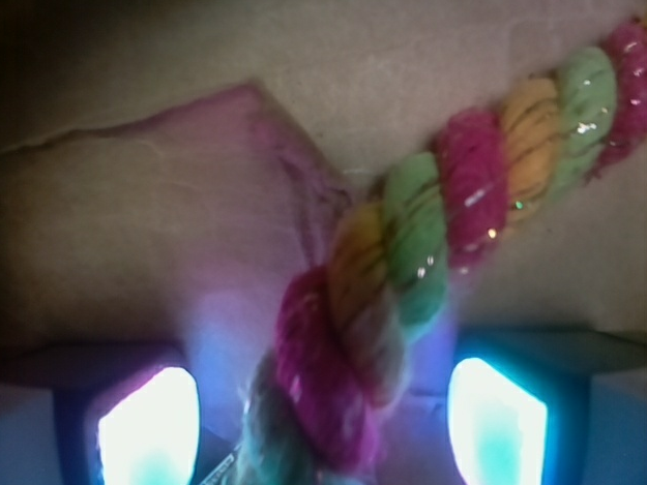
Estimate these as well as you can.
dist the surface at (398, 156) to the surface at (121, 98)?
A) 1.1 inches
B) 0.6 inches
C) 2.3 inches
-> C
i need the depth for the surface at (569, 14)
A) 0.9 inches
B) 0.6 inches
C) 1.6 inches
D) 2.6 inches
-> D
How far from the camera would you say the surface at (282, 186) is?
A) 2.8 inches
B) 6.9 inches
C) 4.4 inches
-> A
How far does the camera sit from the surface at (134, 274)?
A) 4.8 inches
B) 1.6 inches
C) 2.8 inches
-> C
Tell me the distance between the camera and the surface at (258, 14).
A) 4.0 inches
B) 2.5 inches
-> B
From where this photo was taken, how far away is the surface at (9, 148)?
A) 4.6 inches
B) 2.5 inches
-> B
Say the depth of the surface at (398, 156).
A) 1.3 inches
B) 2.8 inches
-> B
